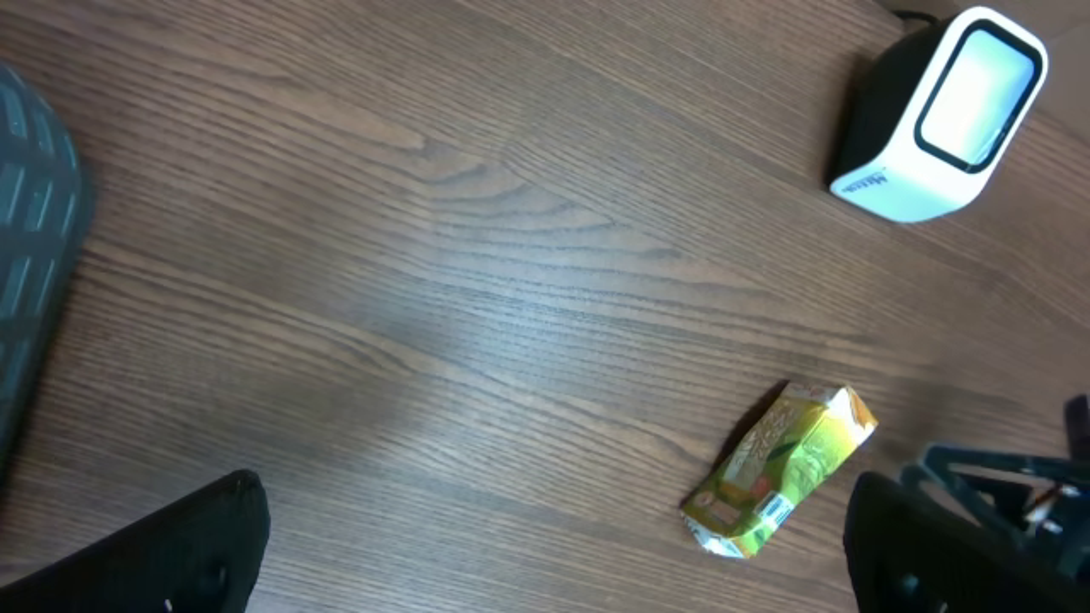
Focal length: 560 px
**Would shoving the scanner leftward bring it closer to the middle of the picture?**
yes

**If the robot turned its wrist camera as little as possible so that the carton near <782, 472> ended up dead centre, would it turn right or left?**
right

